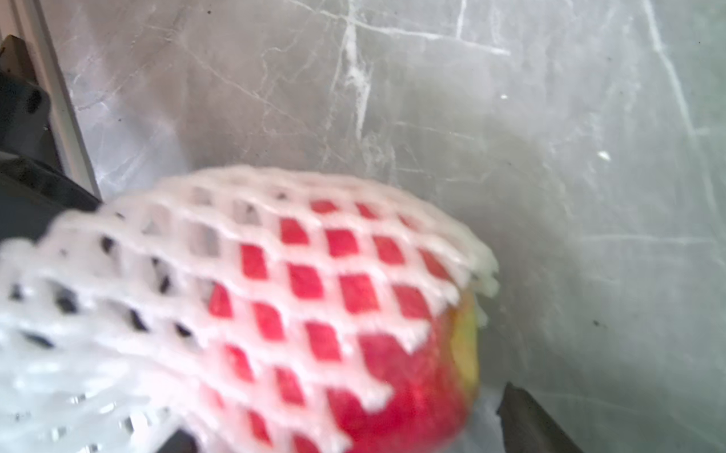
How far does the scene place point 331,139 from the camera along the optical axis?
0.162 meters

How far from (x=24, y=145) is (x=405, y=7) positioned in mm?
141

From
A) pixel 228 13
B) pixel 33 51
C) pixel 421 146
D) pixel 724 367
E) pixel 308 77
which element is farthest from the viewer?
pixel 33 51

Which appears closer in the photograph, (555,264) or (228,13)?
(555,264)

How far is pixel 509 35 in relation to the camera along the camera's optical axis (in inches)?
5.15

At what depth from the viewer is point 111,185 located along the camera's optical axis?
9.31 inches

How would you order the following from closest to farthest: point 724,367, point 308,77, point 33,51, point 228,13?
point 724,367 < point 308,77 < point 228,13 < point 33,51

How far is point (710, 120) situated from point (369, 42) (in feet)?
0.388

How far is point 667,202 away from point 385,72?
0.104m

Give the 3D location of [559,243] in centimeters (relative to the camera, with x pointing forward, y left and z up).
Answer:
(11.8, -6.0, -0.4)

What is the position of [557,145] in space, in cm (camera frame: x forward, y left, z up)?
(12.0, -6.2, 2.4)

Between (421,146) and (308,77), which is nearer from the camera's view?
(421,146)

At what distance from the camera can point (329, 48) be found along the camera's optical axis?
0.168 m

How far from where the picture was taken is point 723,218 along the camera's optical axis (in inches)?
3.93

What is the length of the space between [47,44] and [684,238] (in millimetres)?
430

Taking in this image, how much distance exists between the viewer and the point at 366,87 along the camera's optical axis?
0.513ft

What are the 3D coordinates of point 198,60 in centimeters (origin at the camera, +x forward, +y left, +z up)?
(21.1, 9.2, 8.7)

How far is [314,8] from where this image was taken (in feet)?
0.576

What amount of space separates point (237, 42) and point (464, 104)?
0.428 feet

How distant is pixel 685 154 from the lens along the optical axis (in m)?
0.104

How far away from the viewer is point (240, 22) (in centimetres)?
19.9
